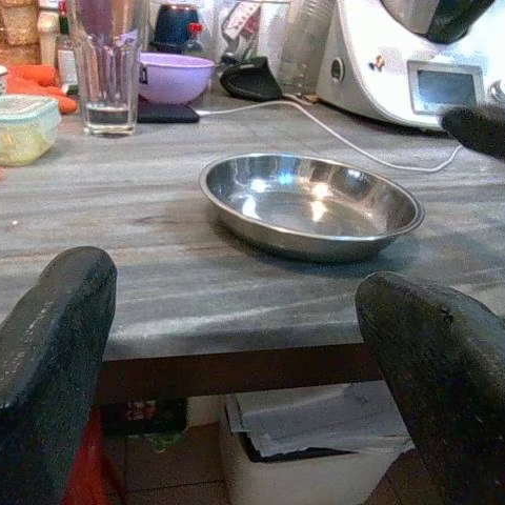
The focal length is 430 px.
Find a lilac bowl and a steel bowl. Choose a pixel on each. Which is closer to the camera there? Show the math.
Lilac bowl: at (170, 78), depth ~ 62.3 cm
Steel bowl: at (301, 207), depth ~ 34.1 cm
Compare the depths: 34.1 < 62.3
Answer: steel bowl
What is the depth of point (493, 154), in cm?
26.8
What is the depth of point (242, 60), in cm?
76.7
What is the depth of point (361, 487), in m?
0.836
